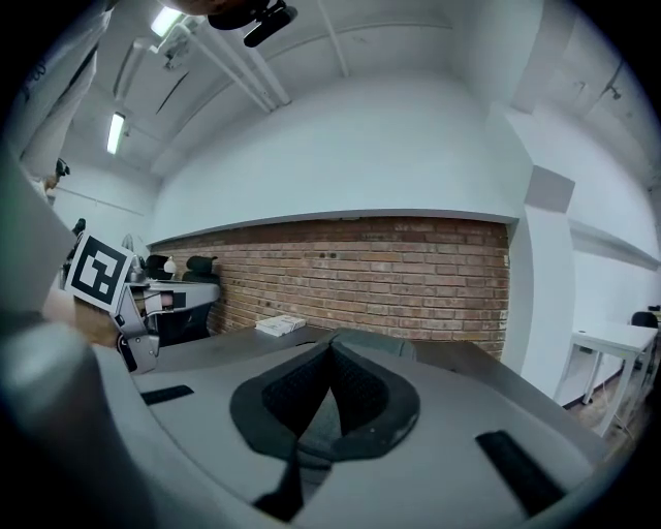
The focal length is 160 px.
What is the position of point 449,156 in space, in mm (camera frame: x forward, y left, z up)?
(646, -672, 616)

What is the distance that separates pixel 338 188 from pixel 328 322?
784 mm

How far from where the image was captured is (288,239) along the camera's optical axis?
1060mm

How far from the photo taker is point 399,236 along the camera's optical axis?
825 millimetres

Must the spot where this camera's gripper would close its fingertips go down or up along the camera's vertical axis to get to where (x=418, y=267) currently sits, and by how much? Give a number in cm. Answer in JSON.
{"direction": "up", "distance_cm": 4.5}

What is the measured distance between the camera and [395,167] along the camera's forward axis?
0.744 meters

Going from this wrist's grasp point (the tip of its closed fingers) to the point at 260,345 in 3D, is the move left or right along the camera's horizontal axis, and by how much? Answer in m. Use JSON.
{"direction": "left", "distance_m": 0.281}

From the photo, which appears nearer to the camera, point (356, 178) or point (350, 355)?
point (350, 355)

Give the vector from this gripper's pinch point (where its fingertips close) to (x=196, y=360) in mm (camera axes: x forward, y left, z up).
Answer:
(250, 416, -246)

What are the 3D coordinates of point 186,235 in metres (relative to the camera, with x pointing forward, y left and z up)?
(1.480, 1.753, 0.371)

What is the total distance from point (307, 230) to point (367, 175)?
50.8cm

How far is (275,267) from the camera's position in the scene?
1068mm

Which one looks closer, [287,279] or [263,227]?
[287,279]

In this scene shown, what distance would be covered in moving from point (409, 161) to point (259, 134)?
1417mm

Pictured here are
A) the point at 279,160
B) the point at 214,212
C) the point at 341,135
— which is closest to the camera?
the point at 341,135

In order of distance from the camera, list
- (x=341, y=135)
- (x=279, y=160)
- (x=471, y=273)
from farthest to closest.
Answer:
(x=279, y=160)
(x=341, y=135)
(x=471, y=273)

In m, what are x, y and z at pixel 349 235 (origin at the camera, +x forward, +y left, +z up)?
(0.921, -0.113, 0.183)

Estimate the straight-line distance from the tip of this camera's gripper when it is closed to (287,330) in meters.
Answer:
0.757

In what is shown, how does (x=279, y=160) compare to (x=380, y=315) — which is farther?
(x=279, y=160)

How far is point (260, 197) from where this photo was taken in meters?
1.034

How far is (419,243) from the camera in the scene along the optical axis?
784 millimetres

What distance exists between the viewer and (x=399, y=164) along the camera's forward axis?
73.9 centimetres

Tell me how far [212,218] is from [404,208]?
1581mm

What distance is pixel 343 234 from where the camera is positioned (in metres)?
0.934

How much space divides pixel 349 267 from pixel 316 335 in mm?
419

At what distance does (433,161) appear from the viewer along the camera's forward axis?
2.222ft

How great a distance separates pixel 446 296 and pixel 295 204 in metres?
1.012
